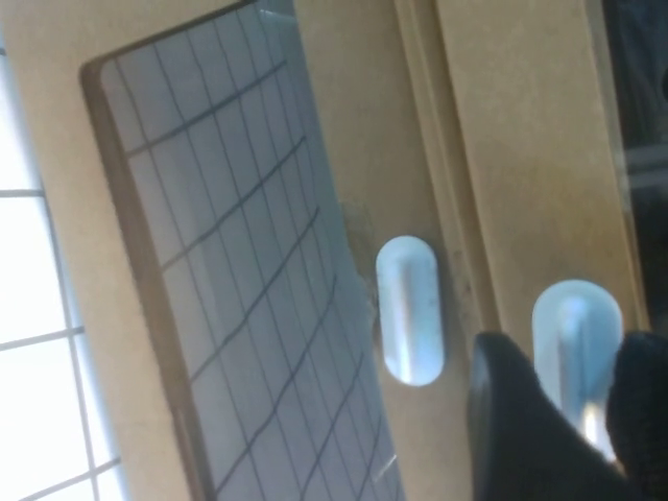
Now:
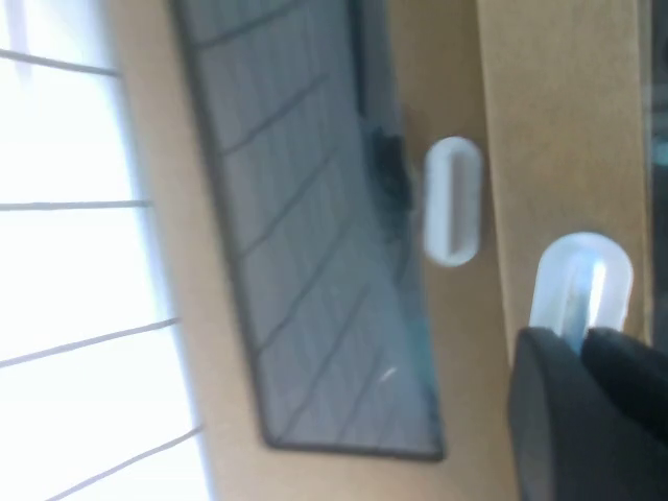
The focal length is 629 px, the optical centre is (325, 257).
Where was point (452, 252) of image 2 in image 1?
[414, 369]
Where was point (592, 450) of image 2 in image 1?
on the gripper
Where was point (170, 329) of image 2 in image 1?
[115, 471]
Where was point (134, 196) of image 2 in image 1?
[58, 327]
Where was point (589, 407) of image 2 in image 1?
on the gripper
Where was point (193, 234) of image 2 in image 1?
[128, 363]
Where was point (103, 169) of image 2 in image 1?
[17, 304]
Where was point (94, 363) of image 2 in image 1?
out of view
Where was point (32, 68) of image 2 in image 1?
out of view
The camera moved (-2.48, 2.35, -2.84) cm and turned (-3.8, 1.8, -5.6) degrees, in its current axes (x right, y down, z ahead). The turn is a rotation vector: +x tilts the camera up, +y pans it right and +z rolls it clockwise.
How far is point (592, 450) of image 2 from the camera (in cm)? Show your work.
Match in image 1: it moves with the camera, so can't triangulate
Depth ~ 7.4 cm
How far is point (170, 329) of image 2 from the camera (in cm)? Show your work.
Match in image 1: (115, 471)
Lens distortion: small
Corrected for the turn = (115, 471) rotated by (3.8, -1.8, 5.6) degrees = (79, 406)
Parallax in x = 79 - 170 = -91 px
Pixels from centre = 79 - 325 = -246 px
Depth = (focal length * move right - pixels from centre * move ahead) / parallax = (629 * (-2.48) - (-246) * (-2.84)) / (-91) = (-1559.92 - 698.64) / (-91) = -2258.56 / (-91) = 24.8 cm
